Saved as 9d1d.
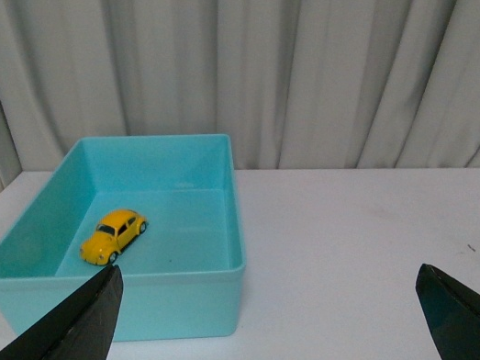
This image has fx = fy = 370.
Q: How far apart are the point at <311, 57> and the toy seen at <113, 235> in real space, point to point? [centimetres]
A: 39.1
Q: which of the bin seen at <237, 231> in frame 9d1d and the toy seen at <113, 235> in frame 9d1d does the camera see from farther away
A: toy
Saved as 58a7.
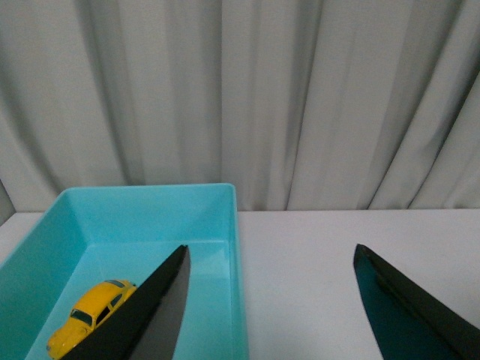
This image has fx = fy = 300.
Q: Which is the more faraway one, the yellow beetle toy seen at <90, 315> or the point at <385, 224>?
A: point at <385, 224>
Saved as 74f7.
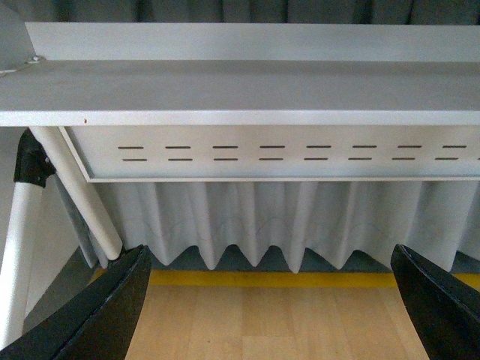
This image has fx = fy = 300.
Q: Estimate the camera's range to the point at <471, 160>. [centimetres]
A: 57.6
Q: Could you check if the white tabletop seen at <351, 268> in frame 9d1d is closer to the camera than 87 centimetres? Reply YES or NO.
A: YES
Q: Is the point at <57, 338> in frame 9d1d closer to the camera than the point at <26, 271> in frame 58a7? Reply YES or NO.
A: YES
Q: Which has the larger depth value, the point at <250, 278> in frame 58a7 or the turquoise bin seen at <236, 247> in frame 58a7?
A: point at <250, 278> in frame 58a7
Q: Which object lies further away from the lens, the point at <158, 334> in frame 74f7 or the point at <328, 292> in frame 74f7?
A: point at <328, 292> in frame 74f7
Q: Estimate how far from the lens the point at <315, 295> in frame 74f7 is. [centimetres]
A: 78.1
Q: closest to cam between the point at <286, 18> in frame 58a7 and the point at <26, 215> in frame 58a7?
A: point at <286, 18> in frame 58a7
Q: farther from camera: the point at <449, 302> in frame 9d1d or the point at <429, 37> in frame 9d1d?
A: point at <429, 37> in frame 9d1d
